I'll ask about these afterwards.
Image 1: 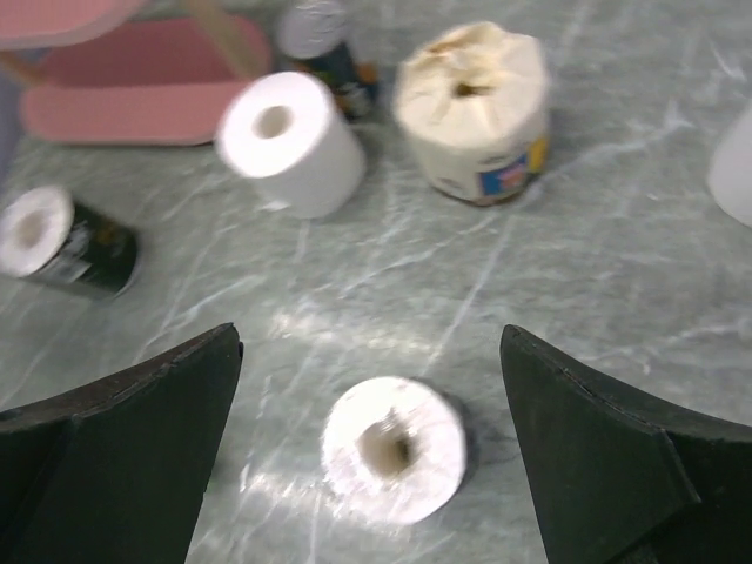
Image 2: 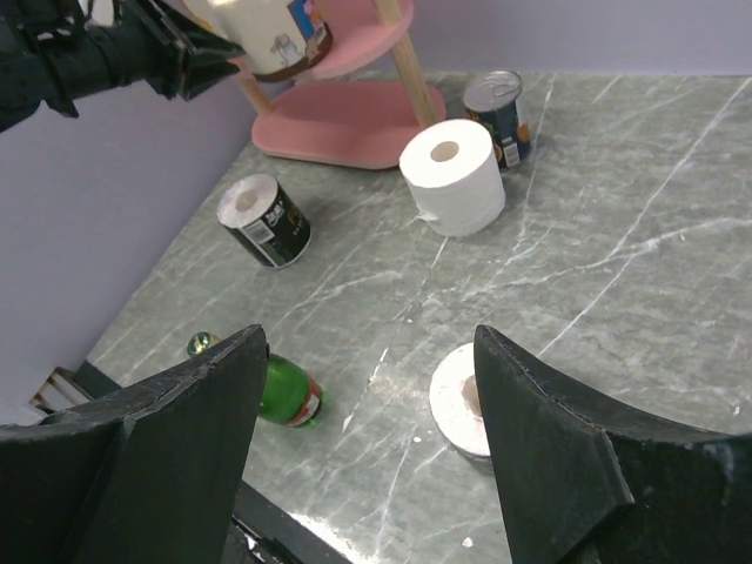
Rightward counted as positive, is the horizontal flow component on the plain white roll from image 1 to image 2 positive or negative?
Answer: positive
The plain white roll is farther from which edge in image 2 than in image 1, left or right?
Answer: left
